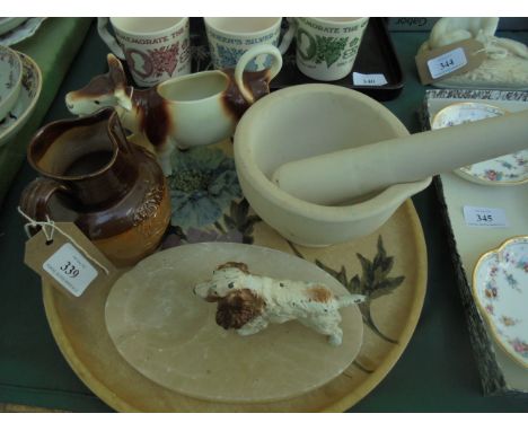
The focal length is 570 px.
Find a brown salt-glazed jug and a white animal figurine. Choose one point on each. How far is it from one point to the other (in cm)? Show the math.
Brown salt-glazed jug: pixel (98, 185), depth ≈ 40.9 cm
White animal figurine: pixel (271, 302), depth ≈ 40.6 cm
Difference across the image ≈ 14.9 cm
Depth difference = 40.9 - 40.6 = 0.3 cm
Total distance = sqrt(difference across the image^2 + depth difference^2) = sqrt(14.9^2 + 0.3^2) = 14.9 cm
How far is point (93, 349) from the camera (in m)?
0.441
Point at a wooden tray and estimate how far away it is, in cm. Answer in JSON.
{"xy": [351, 264], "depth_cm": 48.2}
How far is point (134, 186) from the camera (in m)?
0.436
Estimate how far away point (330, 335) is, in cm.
42.9
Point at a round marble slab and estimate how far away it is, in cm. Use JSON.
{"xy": [211, 349], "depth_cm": 43.3}
